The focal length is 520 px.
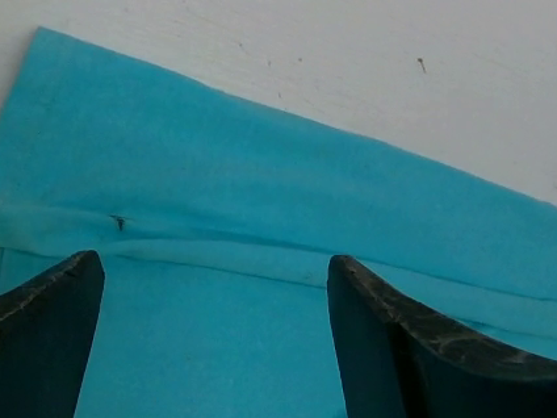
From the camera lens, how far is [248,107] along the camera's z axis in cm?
27.8

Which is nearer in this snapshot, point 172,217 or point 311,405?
point 172,217

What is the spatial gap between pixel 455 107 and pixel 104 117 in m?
0.227

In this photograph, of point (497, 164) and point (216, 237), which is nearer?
point (216, 237)

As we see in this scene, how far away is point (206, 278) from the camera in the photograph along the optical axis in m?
0.259

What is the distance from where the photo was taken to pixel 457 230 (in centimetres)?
33.1

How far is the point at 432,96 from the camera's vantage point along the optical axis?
13.41 inches

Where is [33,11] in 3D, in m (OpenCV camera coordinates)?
(-0.117, -0.095, 0.235)

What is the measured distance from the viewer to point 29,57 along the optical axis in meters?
0.231

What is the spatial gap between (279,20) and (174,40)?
6.5 centimetres

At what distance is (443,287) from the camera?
320 millimetres

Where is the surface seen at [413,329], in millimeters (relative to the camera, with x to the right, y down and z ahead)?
(23, 21, 92)

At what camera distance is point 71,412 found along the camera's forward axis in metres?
0.125

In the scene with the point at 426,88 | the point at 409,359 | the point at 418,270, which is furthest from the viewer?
the point at 426,88

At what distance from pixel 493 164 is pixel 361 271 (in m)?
0.264

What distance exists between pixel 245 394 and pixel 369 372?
0.563ft

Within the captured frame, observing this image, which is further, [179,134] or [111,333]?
[179,134]

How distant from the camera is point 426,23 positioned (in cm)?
34.5

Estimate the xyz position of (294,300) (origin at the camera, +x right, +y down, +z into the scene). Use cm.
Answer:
(0.8, 4.9, 28.0)

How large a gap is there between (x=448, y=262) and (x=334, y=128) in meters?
0.110

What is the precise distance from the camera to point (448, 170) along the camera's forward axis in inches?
13.24

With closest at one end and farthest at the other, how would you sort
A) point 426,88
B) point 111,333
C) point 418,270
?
1. point 111,333
2. point 418,270
3. point 426,88

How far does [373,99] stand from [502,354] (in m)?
0.256
